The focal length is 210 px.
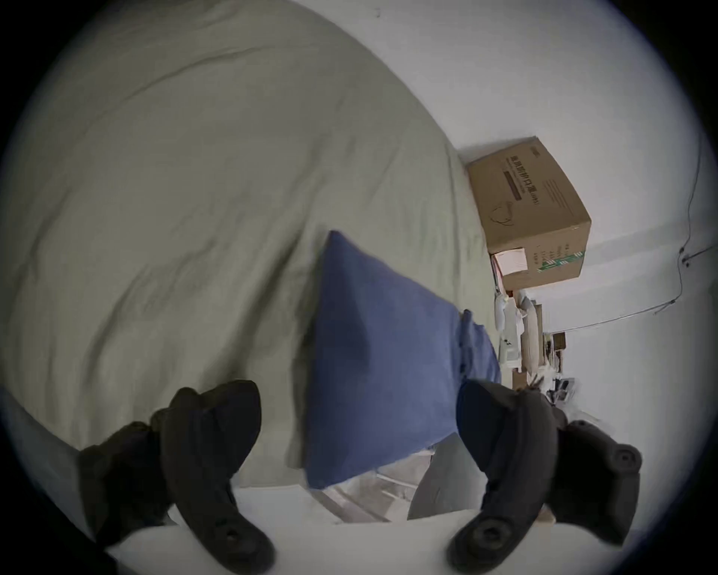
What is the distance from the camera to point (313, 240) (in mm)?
153

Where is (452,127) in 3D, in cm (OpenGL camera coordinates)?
(47.3, 81.6, -81.3)

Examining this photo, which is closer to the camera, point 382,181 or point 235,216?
point 235,216

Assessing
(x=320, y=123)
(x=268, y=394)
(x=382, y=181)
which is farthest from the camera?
(x=382, y=181)

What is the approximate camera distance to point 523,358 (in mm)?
990

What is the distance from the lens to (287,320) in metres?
0.128

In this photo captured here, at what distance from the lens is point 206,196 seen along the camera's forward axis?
0.099m

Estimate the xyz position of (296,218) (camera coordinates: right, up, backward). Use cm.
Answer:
(-4.6, 5.1, -14.5)

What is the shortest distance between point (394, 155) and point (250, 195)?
0.257 meters

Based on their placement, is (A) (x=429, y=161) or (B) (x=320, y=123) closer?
(B) (x=320, y=123)

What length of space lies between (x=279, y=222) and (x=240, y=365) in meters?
0.094

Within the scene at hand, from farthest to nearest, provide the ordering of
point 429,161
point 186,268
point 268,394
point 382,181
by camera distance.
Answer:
point 429,161 → point 382,181 → point 268,394 → point 186,268

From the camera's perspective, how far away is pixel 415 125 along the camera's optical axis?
1.470 feet

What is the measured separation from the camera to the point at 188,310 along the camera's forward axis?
0.086 m

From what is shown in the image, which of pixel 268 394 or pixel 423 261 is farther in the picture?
pixel 423 261

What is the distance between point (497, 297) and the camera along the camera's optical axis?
678mm

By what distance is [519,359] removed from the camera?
0.742 meters

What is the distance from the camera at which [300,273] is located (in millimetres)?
140

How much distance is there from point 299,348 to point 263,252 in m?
0.065

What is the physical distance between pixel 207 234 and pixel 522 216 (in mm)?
1019

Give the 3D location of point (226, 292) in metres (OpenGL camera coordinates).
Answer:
(-0.073, -0.002, -0.102)

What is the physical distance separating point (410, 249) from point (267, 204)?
0.174 m

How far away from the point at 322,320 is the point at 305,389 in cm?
4.8
